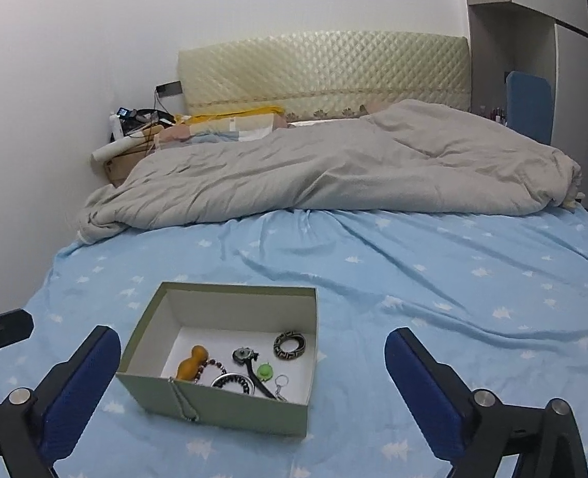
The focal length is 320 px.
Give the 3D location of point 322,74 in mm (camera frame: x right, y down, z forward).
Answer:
(189, -921, 1630)

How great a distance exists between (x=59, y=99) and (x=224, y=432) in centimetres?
158.3

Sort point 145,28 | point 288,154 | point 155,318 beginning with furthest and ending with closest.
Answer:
point 145,28, point 288,154, point 155,318

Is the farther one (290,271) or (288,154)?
(288,154)

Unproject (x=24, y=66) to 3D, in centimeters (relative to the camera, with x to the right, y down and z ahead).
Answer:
(-112.1, -76.1, 83.6)

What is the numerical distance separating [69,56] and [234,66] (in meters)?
0.935

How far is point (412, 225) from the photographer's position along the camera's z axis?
0.742 metres

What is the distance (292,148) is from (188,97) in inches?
38.41

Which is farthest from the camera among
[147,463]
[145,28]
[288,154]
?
[145,28]

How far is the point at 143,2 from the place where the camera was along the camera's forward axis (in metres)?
1.397

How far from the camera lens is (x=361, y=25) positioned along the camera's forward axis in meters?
1.535

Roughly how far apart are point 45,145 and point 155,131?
2.101ft

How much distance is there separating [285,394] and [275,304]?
0.136 m

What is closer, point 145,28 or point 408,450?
point 408,450

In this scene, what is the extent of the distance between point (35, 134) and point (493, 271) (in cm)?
167.9

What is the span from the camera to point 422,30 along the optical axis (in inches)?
59.80

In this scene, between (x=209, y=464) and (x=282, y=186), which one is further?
(x=282, y=186)

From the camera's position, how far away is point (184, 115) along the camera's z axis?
178.6 cm

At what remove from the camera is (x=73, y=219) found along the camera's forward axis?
1.301m

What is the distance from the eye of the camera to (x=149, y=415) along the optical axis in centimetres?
37.7

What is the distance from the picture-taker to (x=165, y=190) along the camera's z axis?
0.893 m

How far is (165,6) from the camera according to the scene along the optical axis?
4.709 feet

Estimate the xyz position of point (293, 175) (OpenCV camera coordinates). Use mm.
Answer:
(0, -164, 822)
